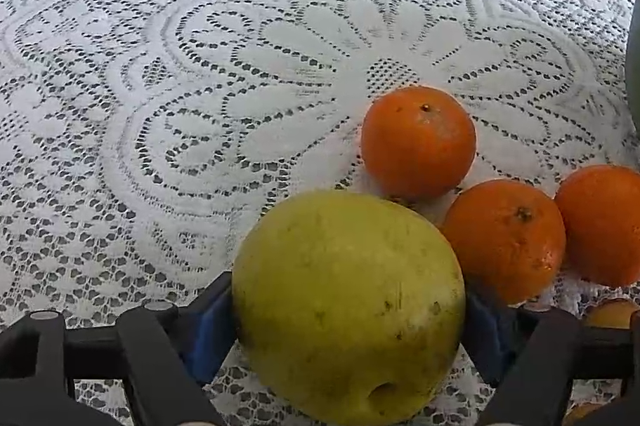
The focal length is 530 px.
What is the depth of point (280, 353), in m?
0.11
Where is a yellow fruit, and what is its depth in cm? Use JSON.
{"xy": [347, 287], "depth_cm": 11.0}
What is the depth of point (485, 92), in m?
0.25
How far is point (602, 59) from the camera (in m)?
0.29
